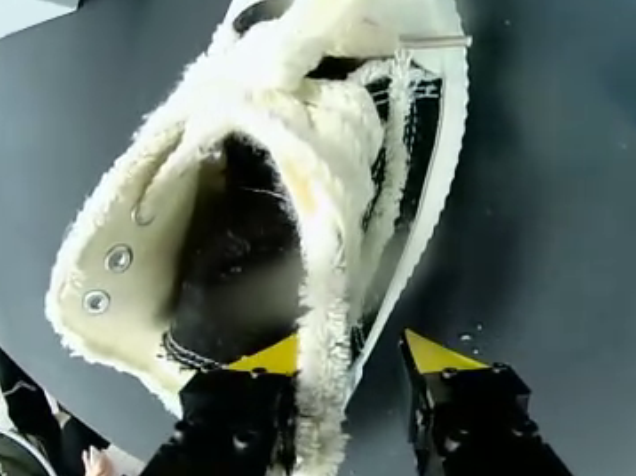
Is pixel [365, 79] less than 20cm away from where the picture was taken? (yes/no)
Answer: Yes.
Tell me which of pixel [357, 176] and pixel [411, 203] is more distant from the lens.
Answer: Pixel [411, 203].
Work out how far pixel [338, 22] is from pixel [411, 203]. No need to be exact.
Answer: Around 6cm.
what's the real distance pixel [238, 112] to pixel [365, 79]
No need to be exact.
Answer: Around 3cm.
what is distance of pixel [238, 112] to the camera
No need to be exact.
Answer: Around 8cm.
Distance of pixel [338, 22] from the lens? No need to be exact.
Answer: Around 8cm.
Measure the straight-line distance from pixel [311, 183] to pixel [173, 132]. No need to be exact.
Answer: Around 4cm.
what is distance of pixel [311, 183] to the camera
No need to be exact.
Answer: Around 8cm.
